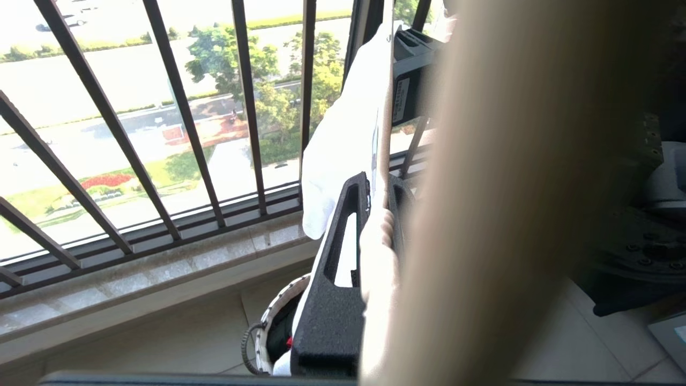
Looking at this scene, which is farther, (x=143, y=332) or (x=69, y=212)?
(x=143, y=332)

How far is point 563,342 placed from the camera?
1218mm

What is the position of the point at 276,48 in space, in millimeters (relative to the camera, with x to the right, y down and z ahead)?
(-122, -254, 593)

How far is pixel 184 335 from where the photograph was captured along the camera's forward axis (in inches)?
37.79

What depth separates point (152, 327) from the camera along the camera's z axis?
0.953 m

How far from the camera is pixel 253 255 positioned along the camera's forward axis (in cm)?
89.3

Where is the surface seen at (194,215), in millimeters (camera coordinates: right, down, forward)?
(-370, 43, 842)

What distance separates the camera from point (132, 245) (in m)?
0.799

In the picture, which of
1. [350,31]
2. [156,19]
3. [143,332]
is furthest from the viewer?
[143,332]

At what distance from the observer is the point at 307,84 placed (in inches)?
26.29

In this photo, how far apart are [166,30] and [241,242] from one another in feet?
1.766

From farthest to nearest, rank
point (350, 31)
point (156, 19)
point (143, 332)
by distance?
point (143, 332) > point (350, 31) > point (156, 19)

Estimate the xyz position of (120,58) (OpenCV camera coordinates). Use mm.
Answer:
(-324, -198, 492)

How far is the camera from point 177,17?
483 millimetres

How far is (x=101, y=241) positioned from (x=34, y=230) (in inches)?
5.95

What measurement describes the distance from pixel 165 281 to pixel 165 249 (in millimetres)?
74

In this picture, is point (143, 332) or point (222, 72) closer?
point (222, 72)

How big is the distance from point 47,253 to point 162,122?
433 mm

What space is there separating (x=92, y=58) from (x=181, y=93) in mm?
122

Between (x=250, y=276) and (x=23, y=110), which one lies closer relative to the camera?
(x=23, y=110)

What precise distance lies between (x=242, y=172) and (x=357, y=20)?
406mm

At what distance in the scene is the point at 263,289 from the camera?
1057 mm

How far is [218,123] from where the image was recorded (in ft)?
2.153
